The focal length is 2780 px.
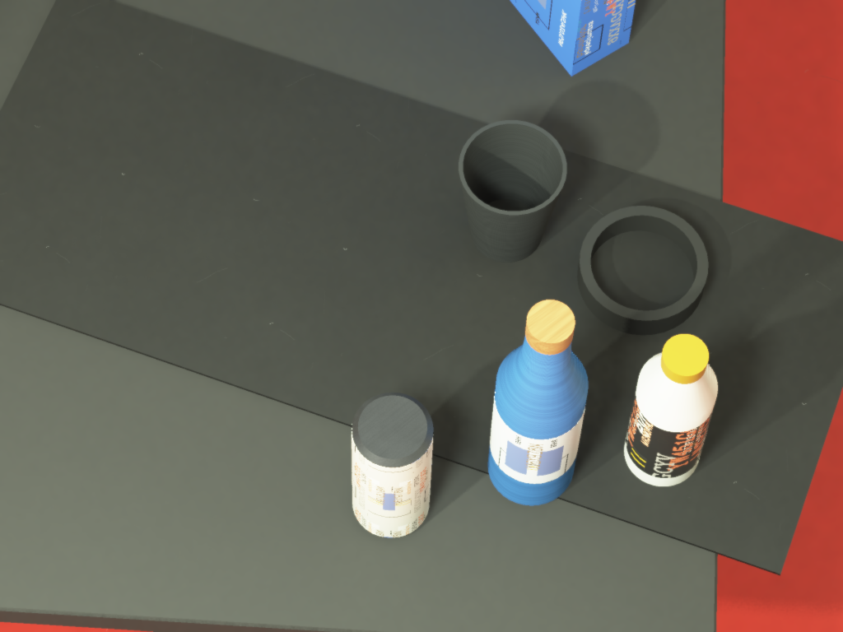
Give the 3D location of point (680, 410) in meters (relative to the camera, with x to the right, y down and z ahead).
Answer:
(0.169, 0.062, 1.817)

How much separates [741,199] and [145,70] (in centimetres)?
84.5

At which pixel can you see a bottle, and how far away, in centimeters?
(538, 410), 178.2 centimeters

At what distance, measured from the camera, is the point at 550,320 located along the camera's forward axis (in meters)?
1.722

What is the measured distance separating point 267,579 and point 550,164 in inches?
13.84

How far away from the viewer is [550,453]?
1835mm

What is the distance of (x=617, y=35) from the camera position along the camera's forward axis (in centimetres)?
205.9

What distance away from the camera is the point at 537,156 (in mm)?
1961

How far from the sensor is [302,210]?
2013mm

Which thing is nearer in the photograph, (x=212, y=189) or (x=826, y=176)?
(x=212, y=189)

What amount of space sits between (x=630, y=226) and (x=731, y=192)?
74.3cm

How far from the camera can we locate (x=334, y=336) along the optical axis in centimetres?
197.0

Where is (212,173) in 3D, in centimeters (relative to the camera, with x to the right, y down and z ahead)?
(-15.2, -10.4, 202.5)

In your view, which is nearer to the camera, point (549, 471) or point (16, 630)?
point (549, 471)

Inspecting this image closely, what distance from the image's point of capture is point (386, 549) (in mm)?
1903

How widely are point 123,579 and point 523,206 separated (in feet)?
1.306

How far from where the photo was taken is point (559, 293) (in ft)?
6.521

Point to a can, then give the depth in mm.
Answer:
(391,464), 1789 mm

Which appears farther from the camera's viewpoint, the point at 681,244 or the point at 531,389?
the point at 681,244
